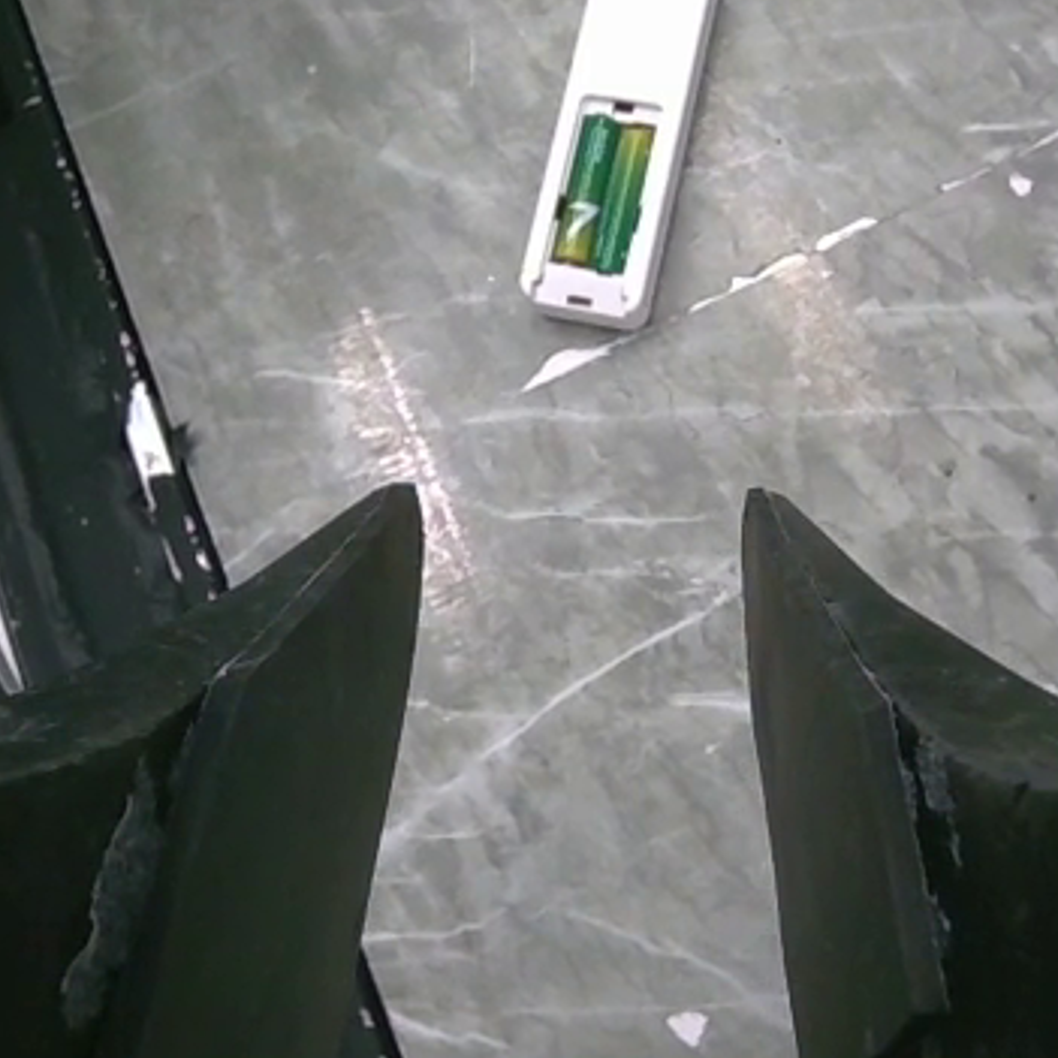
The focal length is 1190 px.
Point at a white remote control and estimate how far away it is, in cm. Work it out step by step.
Position in the image: (607, 200)
Edges: (574, 63), (695, 90)
Size in pixels = √((695 - 574)² + (90 - 63)²) = 124 px
Real size ≈ 3.6 cm
Depth = focal length · real size / size in pixels = 1190 · 3.6 / 124 = 34.5 cm
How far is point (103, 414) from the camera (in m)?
0.355
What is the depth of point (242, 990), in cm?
8.2
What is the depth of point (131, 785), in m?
0.064
